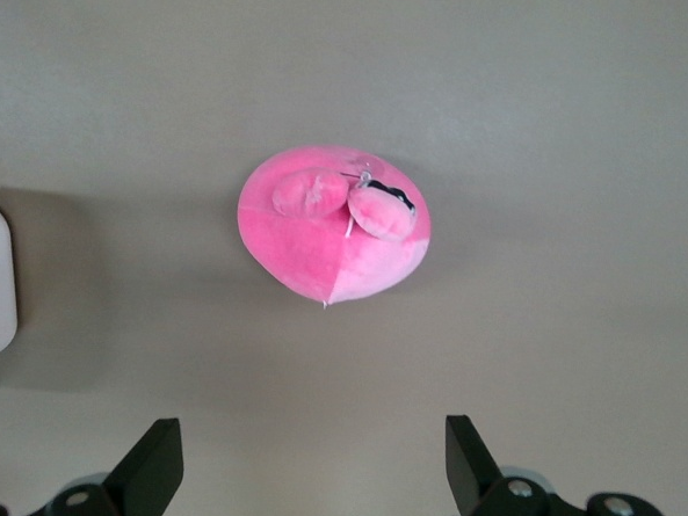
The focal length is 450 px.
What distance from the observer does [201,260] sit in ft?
1.75

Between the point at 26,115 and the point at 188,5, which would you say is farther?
the point at 26,115

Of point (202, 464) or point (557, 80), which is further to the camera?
point (202, 464)

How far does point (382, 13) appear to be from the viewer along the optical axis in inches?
18.37

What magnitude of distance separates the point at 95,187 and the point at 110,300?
13.8cm

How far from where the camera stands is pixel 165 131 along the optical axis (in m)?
0.50

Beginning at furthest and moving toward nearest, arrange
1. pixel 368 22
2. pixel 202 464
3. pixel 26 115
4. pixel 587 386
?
pixel 202 464 → pixel 587 386 → pixel 26 115 → pixel 368 22

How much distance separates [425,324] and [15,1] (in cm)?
57.3

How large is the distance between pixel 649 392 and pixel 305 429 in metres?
0.43

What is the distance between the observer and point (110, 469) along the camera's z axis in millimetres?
599

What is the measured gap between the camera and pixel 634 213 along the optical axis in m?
0.50

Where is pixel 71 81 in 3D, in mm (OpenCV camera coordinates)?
(-302, -195, 493)

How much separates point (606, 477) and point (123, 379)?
635 millimetres

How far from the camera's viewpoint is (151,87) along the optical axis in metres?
0.49

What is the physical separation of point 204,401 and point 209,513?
0.17 meters

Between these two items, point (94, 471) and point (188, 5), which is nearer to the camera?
point (188, 5)

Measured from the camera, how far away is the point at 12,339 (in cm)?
56.3

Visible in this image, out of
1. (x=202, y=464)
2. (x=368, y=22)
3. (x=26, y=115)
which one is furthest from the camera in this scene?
(x=202, y=464)

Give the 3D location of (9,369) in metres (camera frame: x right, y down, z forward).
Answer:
(-0.432, 0.144, 0.573)

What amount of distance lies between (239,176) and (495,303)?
13.07 inches

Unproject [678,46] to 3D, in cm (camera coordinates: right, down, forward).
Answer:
(34.5, -21.8, 46.2)

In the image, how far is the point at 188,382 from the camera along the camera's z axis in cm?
56.7

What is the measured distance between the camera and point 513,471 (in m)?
0.58
